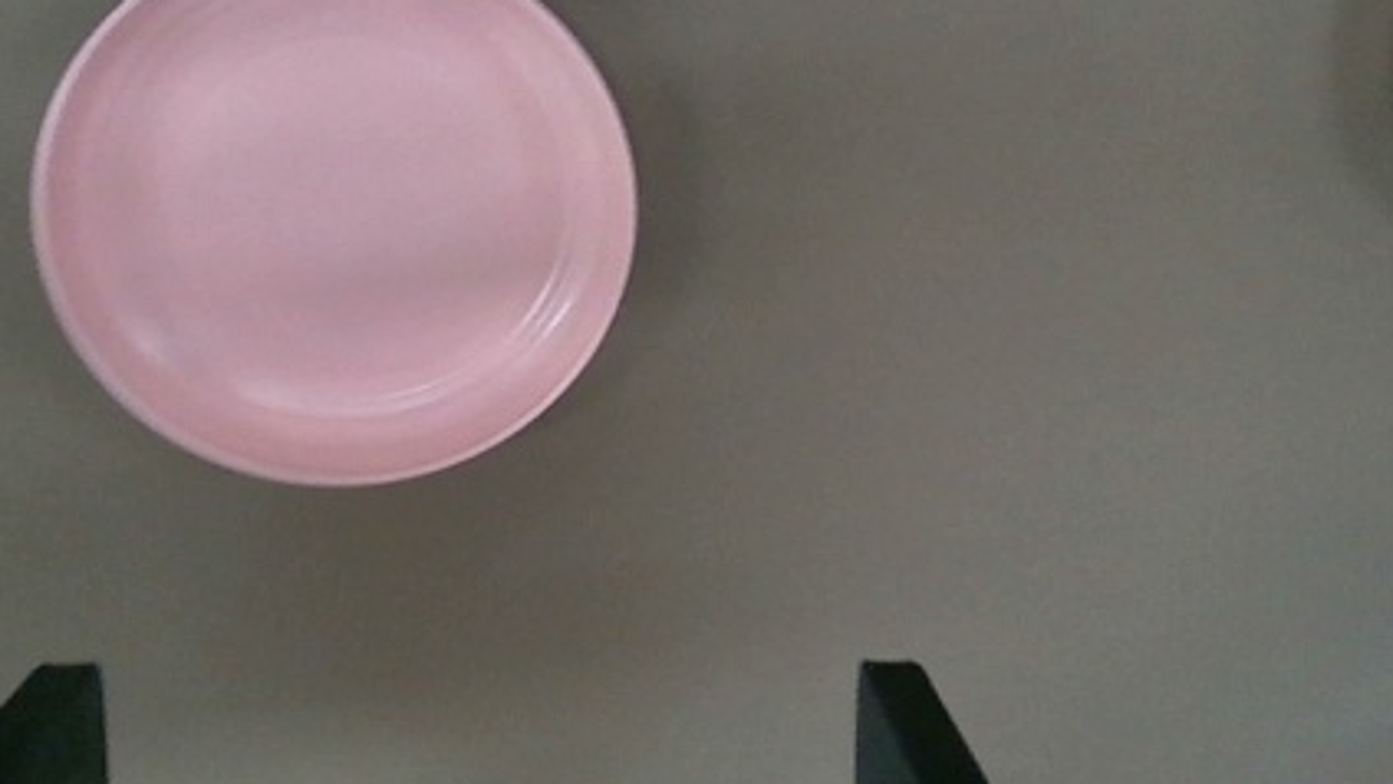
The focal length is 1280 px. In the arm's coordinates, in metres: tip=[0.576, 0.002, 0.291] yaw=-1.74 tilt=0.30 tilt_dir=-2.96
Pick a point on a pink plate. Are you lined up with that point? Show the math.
Pink plate: pixel (337, 205)
Going straight down, the gripper lands at: (442, 86)
Error right in the image ≈ -0.039 m
Error up in the image ≈ -0.041 m
Image right, in the arm's axes = (cos(yaw), sin(yaw)) = (cos(-1.74), sin(-1.74)) = (-0.168, -0.986)
Image up, in the arm's axes = (-sin(yaw), cos(yaw)) = (0.986, -0.168)
Move = error right * image right + error up * image up = -0.039 * (-0.168, -0.986) + (-0.041) * (0.986, -0.168) = (-0.034, 0.045) m
Target = tip + move = (0.576, 0.002) + (-0.034, 0.045) = (0.542, 0.047) m
Distance to move = sqrt((-0.034)^2 + 0.045^2) = 0.056 m
Lined up (within 0.02 m)? 0.056 >= 0.02, so no
